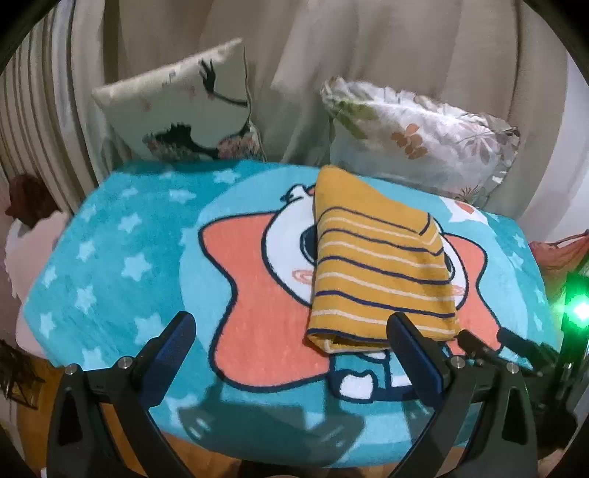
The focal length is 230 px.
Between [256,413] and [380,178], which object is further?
[380,178]

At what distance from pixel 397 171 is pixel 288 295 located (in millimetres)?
362

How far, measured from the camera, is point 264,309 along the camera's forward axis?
265mm

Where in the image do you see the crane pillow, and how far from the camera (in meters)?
[184,110], 0.324 meters

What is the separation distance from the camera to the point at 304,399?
0.652 ft

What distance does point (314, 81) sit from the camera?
1.174ft

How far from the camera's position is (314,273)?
0.305 meters

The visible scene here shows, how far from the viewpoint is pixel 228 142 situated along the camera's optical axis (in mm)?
424

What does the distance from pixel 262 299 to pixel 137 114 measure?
1.382ft

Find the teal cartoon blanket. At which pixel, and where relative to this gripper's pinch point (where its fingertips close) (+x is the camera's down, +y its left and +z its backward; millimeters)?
[122,257], offset (-17, 277, -163)

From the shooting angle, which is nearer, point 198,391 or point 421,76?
point 198,391

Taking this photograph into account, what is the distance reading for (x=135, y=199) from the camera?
38.2 centimetres

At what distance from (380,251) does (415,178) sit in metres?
0.286

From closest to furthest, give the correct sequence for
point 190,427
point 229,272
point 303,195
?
1. point 190,427
2. point 229,272
3. point 303,195

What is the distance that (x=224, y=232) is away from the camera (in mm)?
341

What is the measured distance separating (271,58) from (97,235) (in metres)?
0.481

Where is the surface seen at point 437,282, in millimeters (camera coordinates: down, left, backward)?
(44, -180, -239)

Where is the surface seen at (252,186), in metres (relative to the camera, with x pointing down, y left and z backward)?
(-0.117, 0.076, -0.421)

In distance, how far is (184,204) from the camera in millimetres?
378

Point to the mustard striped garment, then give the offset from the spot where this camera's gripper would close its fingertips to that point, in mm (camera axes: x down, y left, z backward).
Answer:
(379, 265), offset (-13, -104, -125)

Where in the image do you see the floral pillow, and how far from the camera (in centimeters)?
(420, 136), 35.8 centimeters
